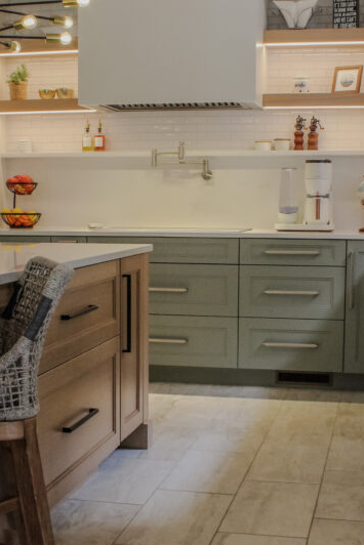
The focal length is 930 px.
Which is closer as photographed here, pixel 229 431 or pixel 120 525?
pixel 120 525

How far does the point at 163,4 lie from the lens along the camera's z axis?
18.7 feet

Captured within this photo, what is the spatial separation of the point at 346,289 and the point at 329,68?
5.06ft

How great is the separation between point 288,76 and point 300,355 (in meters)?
1.86

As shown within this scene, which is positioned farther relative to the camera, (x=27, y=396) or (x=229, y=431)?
(x=229, y=431)

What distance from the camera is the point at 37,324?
2130 mm

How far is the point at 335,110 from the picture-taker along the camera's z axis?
5989 mm

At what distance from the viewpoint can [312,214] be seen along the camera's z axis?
18.3 ft

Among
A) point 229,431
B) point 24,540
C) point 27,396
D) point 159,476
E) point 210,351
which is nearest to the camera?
point 27,396

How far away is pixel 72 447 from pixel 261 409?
1960 millimetres

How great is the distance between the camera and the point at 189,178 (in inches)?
243

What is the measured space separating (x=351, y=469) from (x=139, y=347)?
1.03 meters

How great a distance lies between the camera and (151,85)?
5.74 metres

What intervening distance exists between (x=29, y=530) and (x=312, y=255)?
3441mm

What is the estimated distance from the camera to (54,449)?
2.97 metres

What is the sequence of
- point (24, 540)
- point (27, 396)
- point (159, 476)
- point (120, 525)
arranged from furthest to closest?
1. point (159, 476)
2. point (120, 525)
3. point (24, 540)
4. point (27, 396)

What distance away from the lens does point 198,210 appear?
617 centimetres

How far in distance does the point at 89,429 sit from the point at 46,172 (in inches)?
135

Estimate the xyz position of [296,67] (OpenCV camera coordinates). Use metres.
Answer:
(0.73, -1.31, 6.04)

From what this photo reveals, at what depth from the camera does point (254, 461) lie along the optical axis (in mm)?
3903

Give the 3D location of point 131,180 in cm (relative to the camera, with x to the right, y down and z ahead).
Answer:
(-34, -61, 629)

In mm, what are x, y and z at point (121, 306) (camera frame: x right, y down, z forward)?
(-247, 141, 3778)
